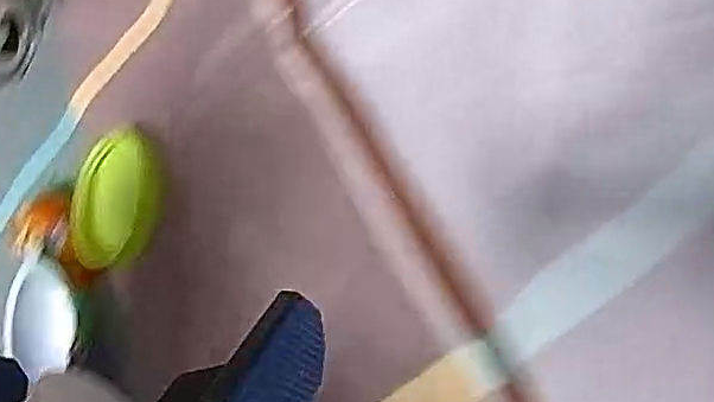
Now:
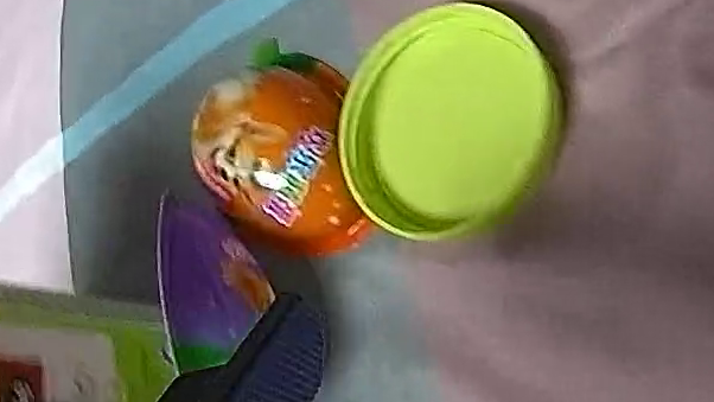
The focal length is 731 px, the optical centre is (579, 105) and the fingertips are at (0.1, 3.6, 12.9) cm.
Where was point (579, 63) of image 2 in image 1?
[171, 153]
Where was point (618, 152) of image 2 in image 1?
[190, 201]
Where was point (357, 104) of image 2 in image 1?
[81, 200]
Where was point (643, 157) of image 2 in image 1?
[204, 209]
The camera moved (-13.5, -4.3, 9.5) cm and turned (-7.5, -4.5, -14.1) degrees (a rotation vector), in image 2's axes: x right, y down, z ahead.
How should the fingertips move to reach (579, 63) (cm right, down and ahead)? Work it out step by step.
Match in image 1: (171, 153)
Lens distortion: too large to triangulate
Depth by eye: about 16.4 cm
Right of the camera = (x - centre x) * depth / focal length = (579 - 579) * 16.4 / 731 = 0.0 cm
Down from the camera = (y - centre y) * depth / focal length = (63 - 105) * 16.4 / 731 = -0.9 cm
From the fingertips = (right, down, depth) - fingertips = (0.0, -0.9, 16.4) - (0.1, 3.6, 12.9) = (-0.1, -4.5, 3.5) cm
Would the fingertips close on that exact spot? no
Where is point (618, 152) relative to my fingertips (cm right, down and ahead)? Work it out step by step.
Match in image 1: (190, 201)
Lens distortion: too large to triangulate
Depth by eye: about 15.5 cm
Right of the camera = (x - centre x) * depth / focal length = (618 - 579) * 15.5 / 731 = 0.8 cm
Down from the camera = (y - centre y) * depth / focal length = (152 - 105) * 15.5 / 731 = 1.0 cm
From the fingertips = (right, down, depth) - fingertips = (0.8, 1.0, 15.5) - (0.1, 3.6, 12.9) = (0.7, -2.6, 2.6) cm
Would the fingertips close on that exact spot? no
